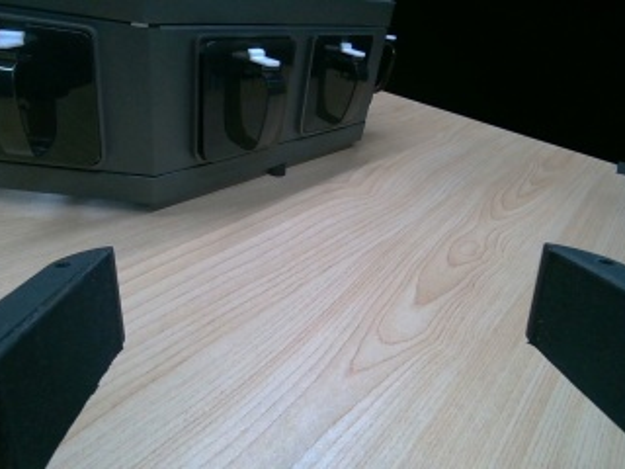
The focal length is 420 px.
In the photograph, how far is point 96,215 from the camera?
0.274 metres

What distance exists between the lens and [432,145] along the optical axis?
512 millimetres

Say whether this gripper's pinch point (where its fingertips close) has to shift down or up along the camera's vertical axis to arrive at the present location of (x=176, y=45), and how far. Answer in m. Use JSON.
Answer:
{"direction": "up", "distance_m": 0.117}

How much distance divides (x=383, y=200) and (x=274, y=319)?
7.19 inches

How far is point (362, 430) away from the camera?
17.4 centimetres

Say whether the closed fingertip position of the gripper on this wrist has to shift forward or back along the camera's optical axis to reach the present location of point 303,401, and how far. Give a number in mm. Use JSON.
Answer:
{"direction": "forward", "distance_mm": 66}

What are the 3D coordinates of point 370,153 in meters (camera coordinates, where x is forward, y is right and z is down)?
(0.458, 0.061, -0.086)

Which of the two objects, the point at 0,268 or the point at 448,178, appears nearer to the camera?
the point at 0,268

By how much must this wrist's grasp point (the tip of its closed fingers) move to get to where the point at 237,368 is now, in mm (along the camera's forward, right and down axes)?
(72, -35, 52)

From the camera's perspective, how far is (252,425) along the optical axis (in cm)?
16.4

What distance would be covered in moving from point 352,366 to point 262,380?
0.146 ft

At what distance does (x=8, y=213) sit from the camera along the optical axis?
259 millimetres

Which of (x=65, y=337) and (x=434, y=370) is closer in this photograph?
(x=65, y=337)

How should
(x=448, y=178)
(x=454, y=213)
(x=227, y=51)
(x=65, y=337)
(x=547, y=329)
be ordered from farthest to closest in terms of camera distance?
(x=448, y=178) > (x=454, y=213) > (x=227, y=51) > (x=547, y=329) > (x=65, y=337)

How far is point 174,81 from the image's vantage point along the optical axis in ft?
0.823

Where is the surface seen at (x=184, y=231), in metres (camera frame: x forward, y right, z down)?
(0.274, -0.085, -0.002)

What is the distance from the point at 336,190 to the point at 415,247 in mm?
92

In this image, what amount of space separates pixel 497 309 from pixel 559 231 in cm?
14.7

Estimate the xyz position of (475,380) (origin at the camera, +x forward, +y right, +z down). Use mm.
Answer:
(210, 78, 70)

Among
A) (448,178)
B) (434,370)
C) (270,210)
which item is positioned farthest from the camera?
(448,178)

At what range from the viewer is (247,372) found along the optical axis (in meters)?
0.184

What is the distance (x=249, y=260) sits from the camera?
258 mm

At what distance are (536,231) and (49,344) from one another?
36.8cm

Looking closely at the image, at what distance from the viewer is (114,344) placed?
0.291 ft

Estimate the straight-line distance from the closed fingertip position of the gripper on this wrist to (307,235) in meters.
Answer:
0.183

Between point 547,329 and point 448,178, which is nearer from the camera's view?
point 547,329

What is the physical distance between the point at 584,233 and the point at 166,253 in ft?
1.106
